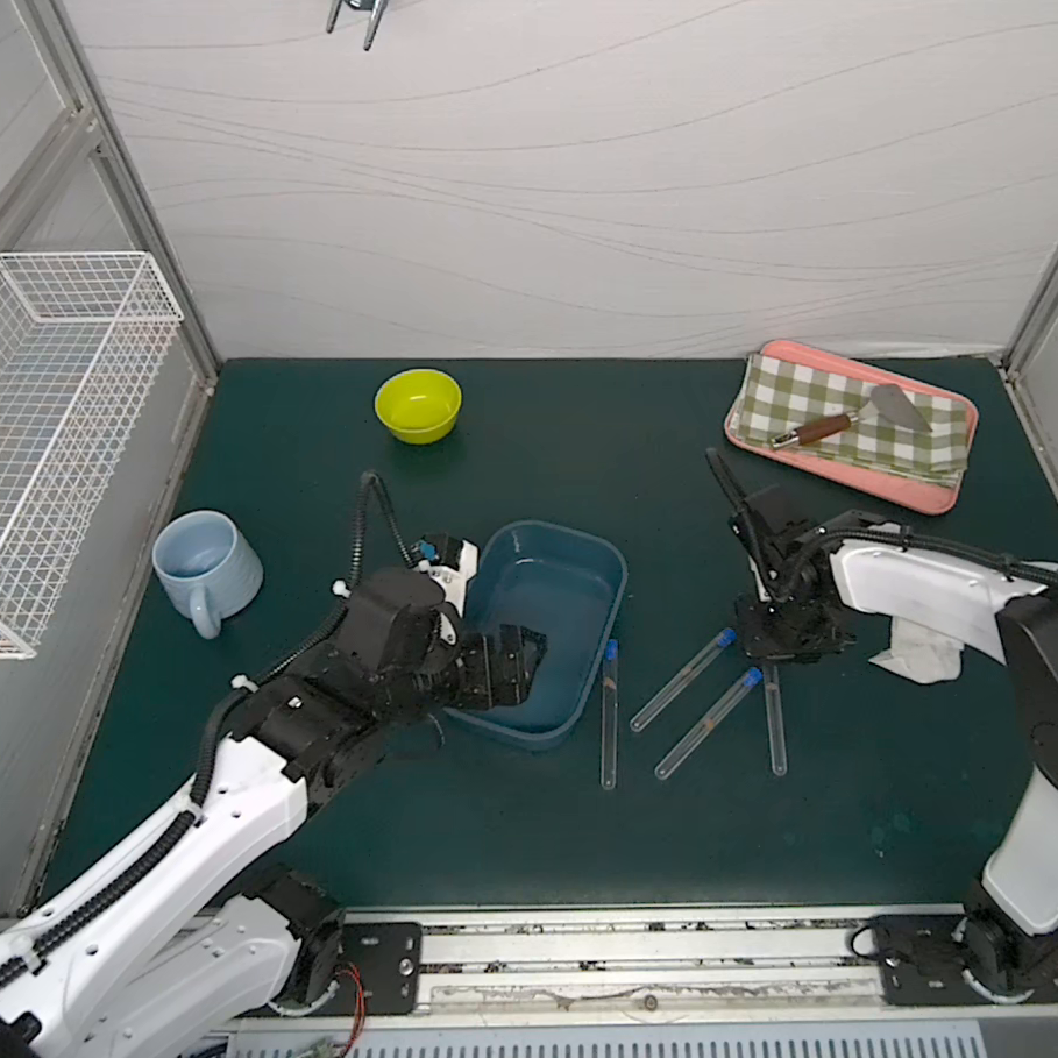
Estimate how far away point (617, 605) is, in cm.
91.3
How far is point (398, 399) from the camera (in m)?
1.141
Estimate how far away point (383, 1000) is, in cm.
73.2
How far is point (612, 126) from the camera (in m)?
0.991
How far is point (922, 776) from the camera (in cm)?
86.4
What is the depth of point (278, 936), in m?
0.621
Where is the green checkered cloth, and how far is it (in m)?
(772, 398), 1.190 m
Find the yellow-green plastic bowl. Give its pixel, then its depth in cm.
(416, 405), 114.6 cm
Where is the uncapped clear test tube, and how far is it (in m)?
(608, 682), 0.917 m
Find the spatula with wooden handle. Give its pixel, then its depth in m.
(886, 403), 1.181 m
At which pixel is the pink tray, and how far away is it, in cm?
(941, 499), 107.3 cm
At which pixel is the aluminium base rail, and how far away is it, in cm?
(475, 970), 76.4 cm
